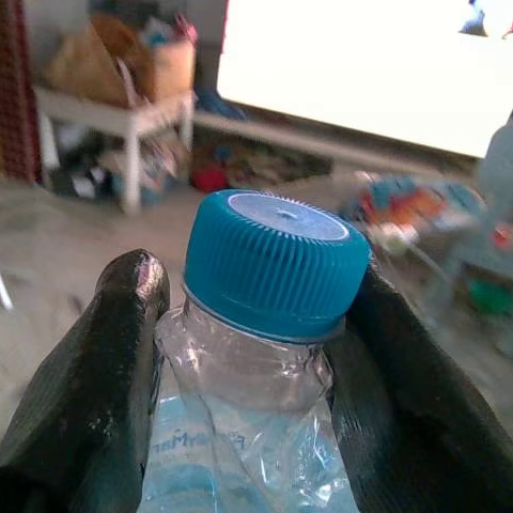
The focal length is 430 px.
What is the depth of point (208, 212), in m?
0.07
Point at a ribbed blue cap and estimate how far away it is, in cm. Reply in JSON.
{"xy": [276, 266], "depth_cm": 6.3}
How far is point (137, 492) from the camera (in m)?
0.06
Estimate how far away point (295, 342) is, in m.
0.07
